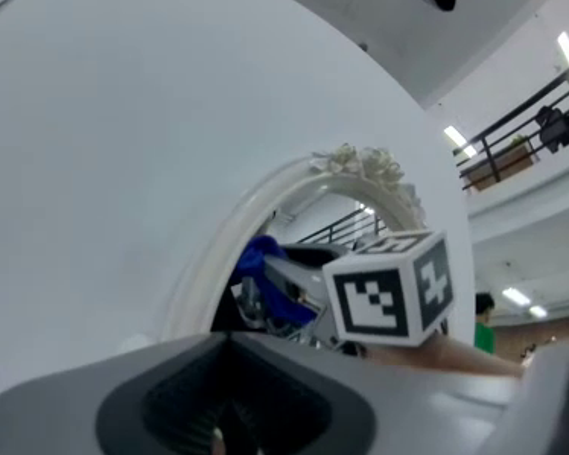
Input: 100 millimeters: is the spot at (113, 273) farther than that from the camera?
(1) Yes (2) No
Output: 1
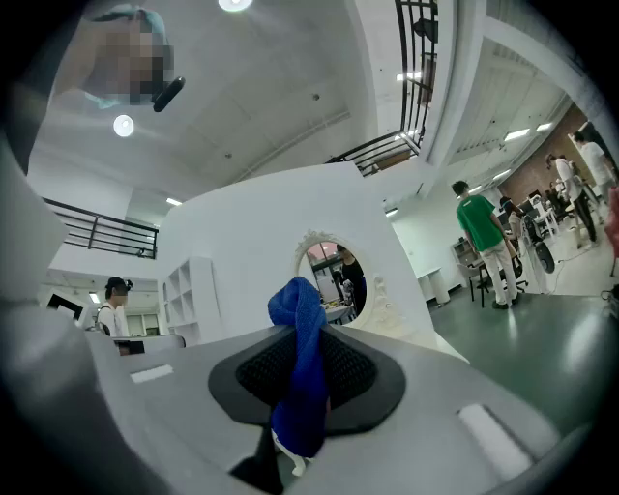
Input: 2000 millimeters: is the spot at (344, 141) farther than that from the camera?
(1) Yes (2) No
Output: 1
